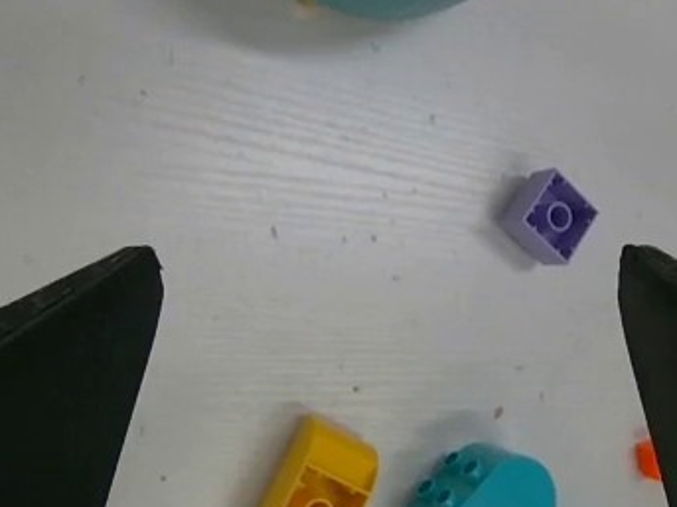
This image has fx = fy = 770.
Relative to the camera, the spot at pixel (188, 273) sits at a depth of 30.7 cm.
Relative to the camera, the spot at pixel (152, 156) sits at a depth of 30.3 cm.
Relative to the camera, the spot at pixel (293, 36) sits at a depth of 32.4 cm.
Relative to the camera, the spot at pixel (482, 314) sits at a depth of 35.2 cm.
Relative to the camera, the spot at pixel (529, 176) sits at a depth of 35.8 cm.
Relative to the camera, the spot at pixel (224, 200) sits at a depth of 31.3 cm.
